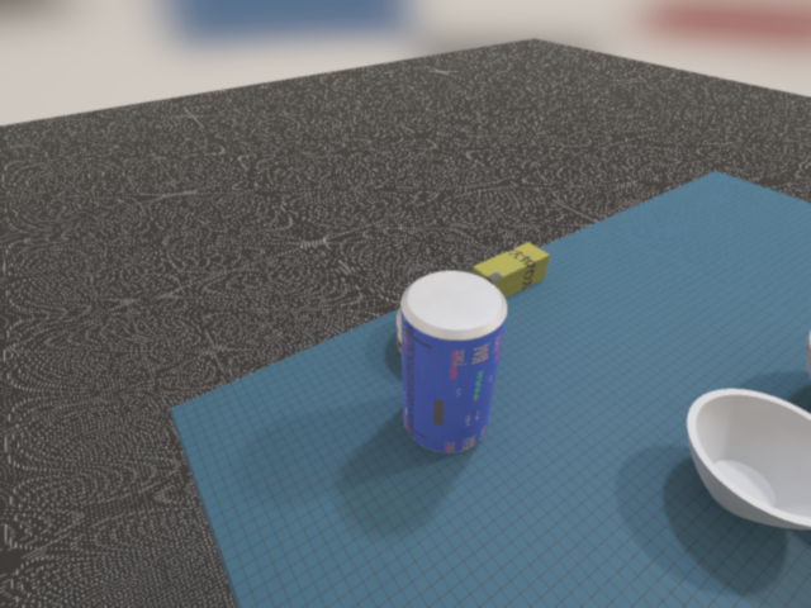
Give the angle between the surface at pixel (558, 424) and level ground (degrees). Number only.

0

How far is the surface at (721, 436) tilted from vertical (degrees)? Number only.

33

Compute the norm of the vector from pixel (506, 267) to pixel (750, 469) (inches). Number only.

9.9

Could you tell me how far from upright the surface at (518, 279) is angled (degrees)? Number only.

0

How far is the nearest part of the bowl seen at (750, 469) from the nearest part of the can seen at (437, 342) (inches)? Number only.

4.9

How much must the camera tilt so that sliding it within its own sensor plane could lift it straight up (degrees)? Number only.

39

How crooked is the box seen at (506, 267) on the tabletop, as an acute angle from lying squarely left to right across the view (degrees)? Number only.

35

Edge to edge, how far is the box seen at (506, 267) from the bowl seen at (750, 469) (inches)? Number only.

7.8

